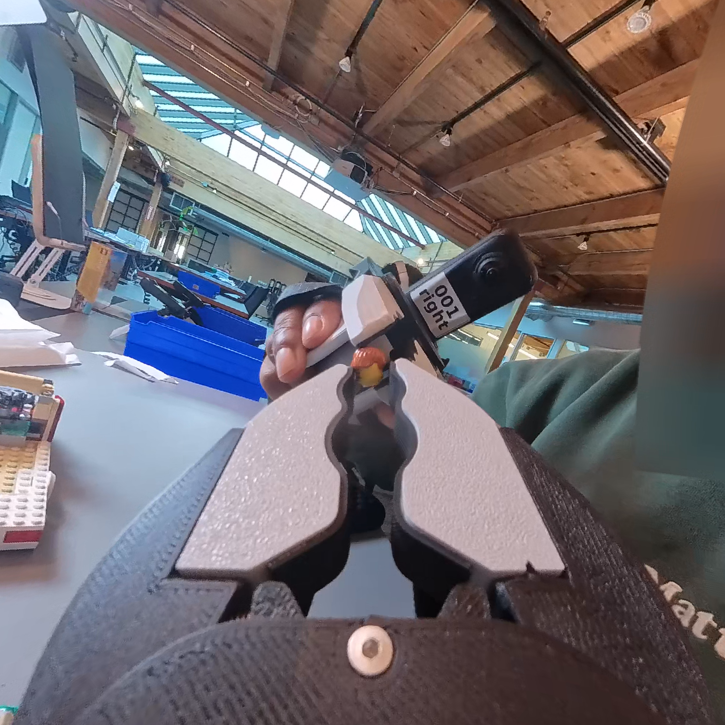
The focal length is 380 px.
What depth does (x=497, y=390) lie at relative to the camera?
430mm

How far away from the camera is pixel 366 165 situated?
4770 millimetres

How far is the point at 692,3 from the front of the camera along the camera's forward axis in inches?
89.91

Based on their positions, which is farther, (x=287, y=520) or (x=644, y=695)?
(x=287, y=520)

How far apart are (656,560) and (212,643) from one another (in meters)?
0.260

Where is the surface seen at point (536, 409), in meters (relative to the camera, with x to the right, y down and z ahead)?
(0.173, 0.049, 0.369)

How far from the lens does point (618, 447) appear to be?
10.64 inches

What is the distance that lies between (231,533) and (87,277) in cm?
123.6

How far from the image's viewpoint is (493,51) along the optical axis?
3.201 metres

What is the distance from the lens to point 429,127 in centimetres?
444.0

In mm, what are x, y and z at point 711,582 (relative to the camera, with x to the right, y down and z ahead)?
(182, 115, 183)

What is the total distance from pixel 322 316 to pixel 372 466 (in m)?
0.310

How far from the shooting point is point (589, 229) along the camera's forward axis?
4.350m

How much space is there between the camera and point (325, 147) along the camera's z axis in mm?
4897

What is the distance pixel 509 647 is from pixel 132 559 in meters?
0.061

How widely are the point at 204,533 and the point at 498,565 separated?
0.052 m

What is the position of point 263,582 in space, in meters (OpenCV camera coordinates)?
(-0.016, 0.037, 0.060)

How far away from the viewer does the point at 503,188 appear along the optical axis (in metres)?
4.822

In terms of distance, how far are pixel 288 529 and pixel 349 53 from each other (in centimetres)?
469.5
